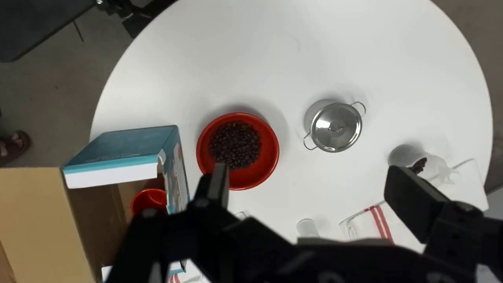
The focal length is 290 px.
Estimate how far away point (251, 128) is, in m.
0.595
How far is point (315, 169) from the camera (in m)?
0.659
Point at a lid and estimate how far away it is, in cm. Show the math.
Position in the image: (336, 126)
Opposite edges: (311, 127), (361, 127)
Size in the image = 361 - 311 = 50 px
Physical size ≈ 9.6 cm
Distance from the camera = focal length · physical size / size in the image = 290 · 9.6 / 50 = 55.7 cm
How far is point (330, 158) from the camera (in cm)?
65.1
